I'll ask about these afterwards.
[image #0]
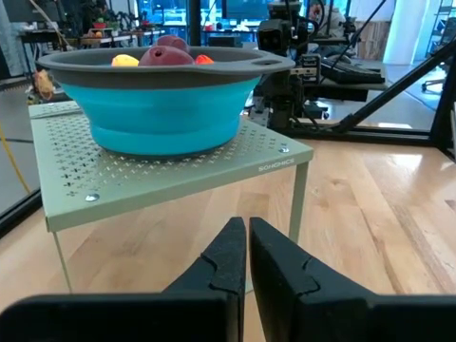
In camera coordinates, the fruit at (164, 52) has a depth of 8.2 in.
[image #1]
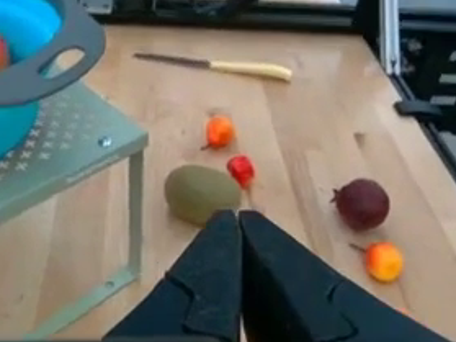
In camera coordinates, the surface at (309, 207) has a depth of 21.3 in.
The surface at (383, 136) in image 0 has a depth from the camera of 29.5 in.
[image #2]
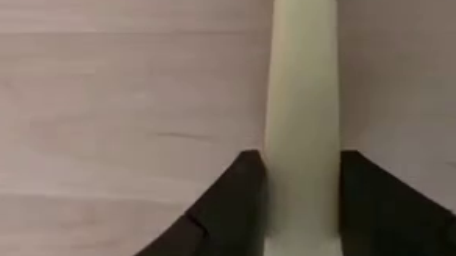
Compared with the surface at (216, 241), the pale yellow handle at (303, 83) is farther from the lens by 1.0 in.
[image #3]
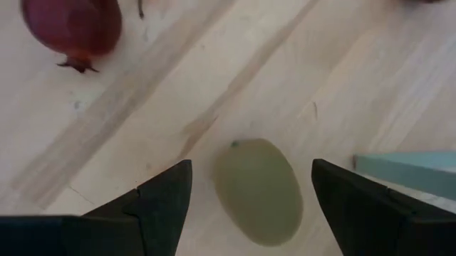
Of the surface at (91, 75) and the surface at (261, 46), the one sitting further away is the surface at (261, 46).
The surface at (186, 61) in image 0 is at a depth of 8.5 in.
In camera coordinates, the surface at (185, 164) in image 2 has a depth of 5.2 in.
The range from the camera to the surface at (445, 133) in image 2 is 4.5 in.
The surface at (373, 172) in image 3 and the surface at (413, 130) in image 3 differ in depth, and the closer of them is the surface at (373, 172) in image 3.
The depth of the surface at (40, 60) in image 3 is 5.9 in.
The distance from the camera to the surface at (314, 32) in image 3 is 7.5 in.
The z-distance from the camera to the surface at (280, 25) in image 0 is 21.7 in.
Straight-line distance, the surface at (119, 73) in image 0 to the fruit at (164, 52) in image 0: 1.4 in.
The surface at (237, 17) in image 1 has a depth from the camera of 31.9 in.
